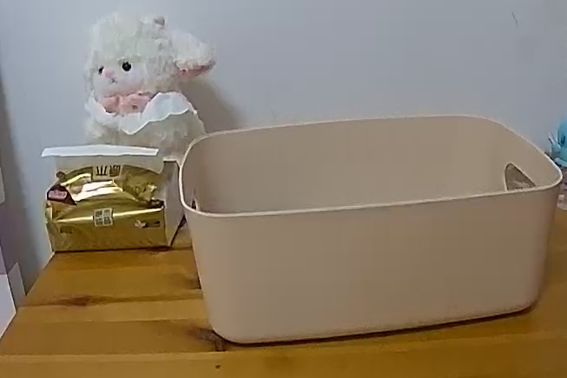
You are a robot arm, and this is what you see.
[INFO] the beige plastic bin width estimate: 27.2 centimeters
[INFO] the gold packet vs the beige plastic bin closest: The beige plastic bin
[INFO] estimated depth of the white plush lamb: 71.3 centimeters
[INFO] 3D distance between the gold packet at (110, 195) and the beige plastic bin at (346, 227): 32.1 centimeters
